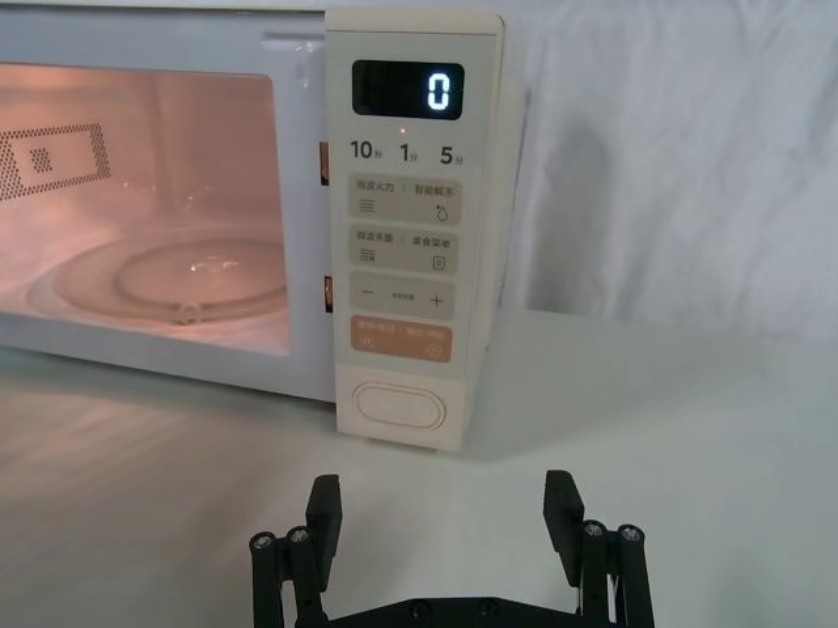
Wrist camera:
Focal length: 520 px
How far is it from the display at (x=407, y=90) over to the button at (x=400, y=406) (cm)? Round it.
18 centimetres
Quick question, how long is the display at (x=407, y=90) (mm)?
52 millimetres
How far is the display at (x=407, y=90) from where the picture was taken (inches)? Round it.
9 inches
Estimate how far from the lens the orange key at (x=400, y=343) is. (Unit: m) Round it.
0.30 metres
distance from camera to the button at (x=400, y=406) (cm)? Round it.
31 centimetres
